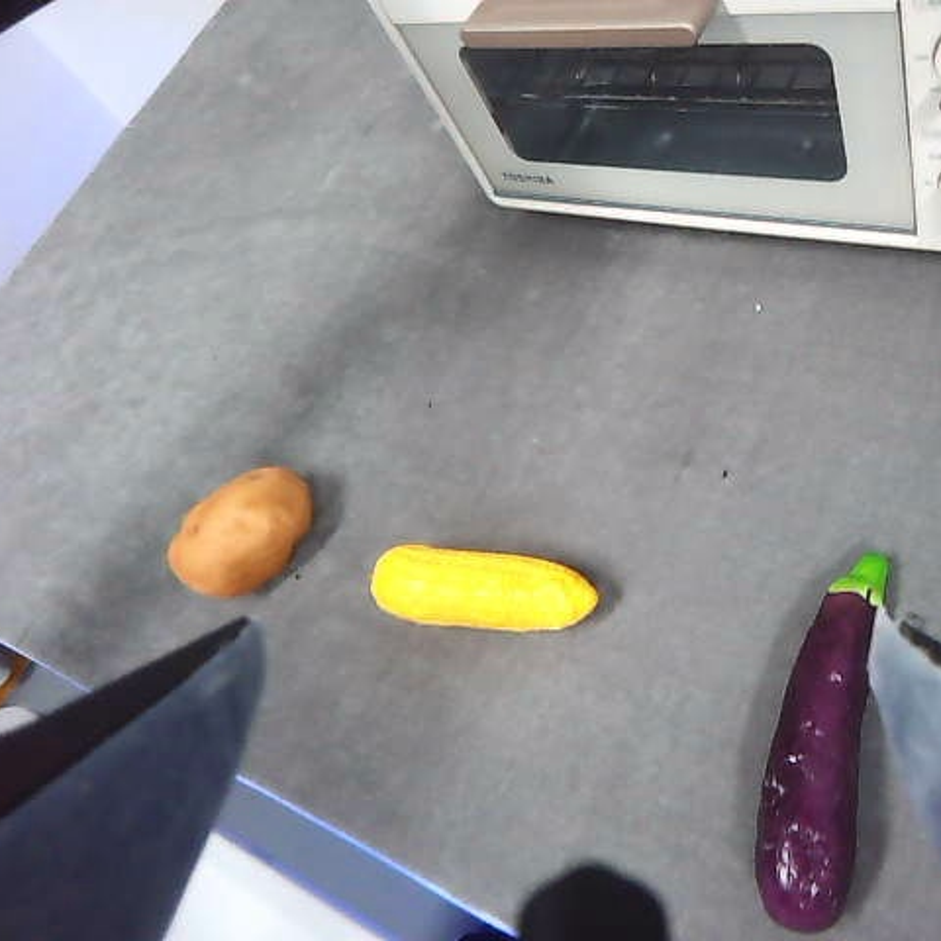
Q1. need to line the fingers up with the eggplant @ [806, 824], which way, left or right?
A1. I'm going with right.

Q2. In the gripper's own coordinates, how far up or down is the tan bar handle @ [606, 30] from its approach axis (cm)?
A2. Move 11.2 cm up.

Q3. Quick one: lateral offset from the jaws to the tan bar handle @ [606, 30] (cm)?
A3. Roughly 1.2 cm to the right.

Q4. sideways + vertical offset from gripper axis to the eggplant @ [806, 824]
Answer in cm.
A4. You'd move 9.1 cm to the right and 19.3 cm down.

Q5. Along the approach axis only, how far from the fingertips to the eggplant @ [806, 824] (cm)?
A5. I'd say 17.8 cm.

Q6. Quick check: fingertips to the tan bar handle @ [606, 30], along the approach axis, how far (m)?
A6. It's 0.349 m.

